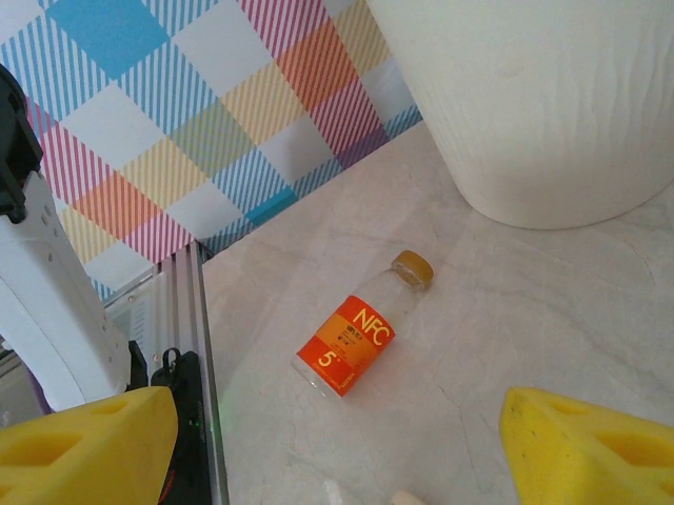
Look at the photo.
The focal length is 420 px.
> The spot at pixel [629, 241] or the spot at pixel [217, 430]: which one is farther away from the camera?
The spot at pixel [217, 430]
> How far is the spot at pixel [156, 205] to the spot at pixel [629, 241]?
About 23.0 inches
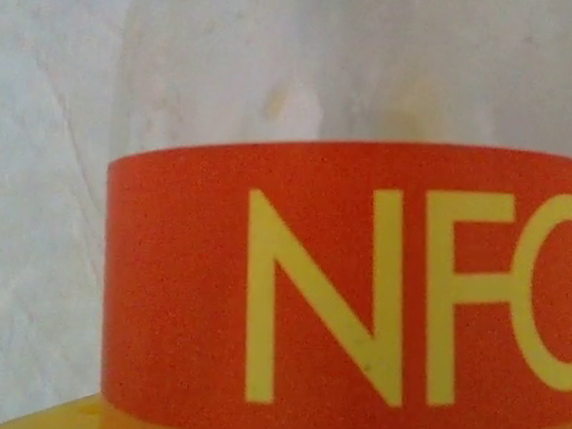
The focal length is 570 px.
> The spot at pixel [144, 118] or the spot at pixel [87, 58]: which one is farther away from the camera?
The spot at pixel [87, 58]
> How far is the spot at pixel [571, 278] to the spot at pixel [144, 118]?
About 2.0 inches
